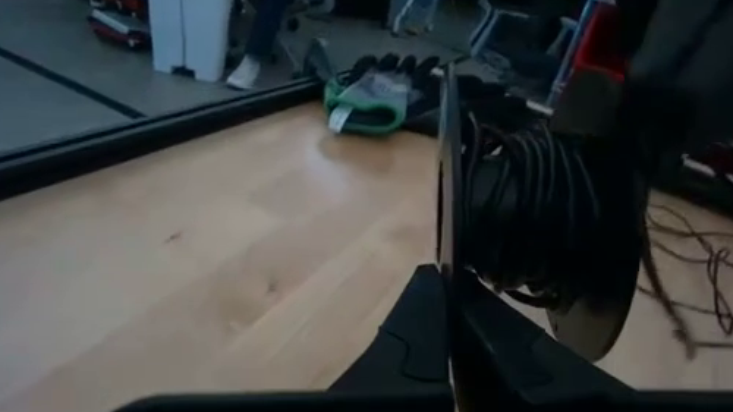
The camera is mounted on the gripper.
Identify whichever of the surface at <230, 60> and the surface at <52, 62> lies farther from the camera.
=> The surface at <230, 60>.
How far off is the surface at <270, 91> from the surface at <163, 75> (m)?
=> My estimate is 2.40m.
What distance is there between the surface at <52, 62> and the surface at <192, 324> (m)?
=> Roughly 2.76m.
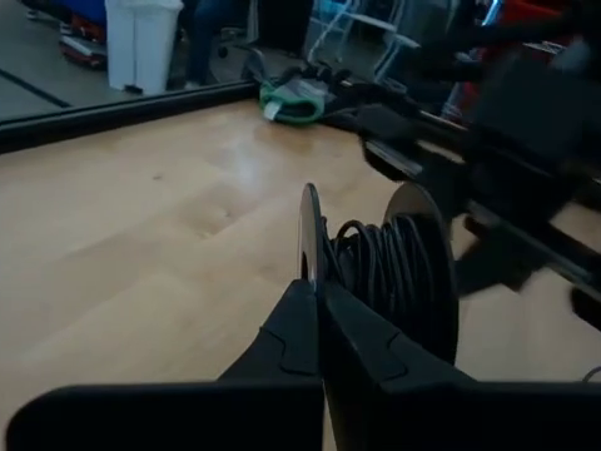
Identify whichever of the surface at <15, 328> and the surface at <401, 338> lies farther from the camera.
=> The surface at <15, 328>.
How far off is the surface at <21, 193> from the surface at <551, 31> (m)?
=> My estimate is 0.32m.
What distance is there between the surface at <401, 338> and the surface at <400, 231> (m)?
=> Roughly 0.07m.
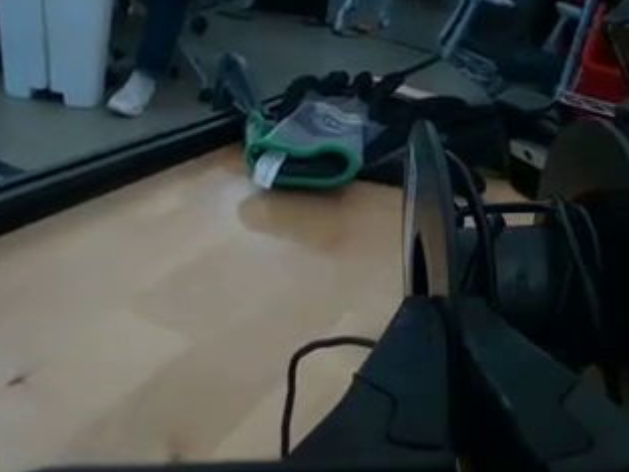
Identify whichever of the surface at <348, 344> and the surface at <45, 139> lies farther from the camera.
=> The surface at <45, 139>.
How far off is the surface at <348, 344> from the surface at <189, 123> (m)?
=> My estimate is 0.24m.
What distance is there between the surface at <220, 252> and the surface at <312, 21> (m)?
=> Roughly 4.16m.
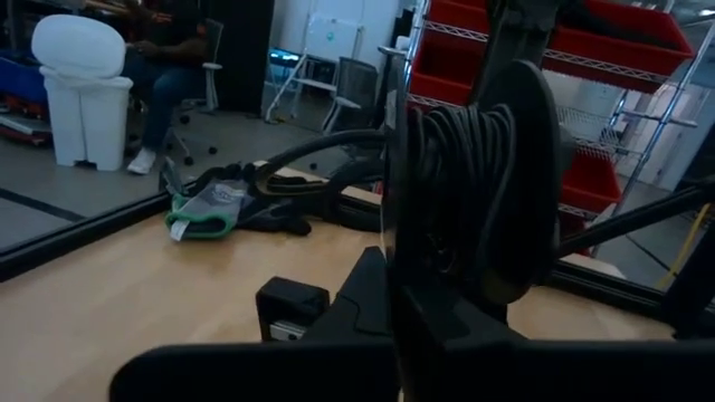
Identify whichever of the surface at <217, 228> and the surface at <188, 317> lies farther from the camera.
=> The surface at <217, 228>.
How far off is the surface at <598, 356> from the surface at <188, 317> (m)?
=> My estimate is 0.34m.
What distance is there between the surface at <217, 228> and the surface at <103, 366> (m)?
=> Roughly 0.20m.
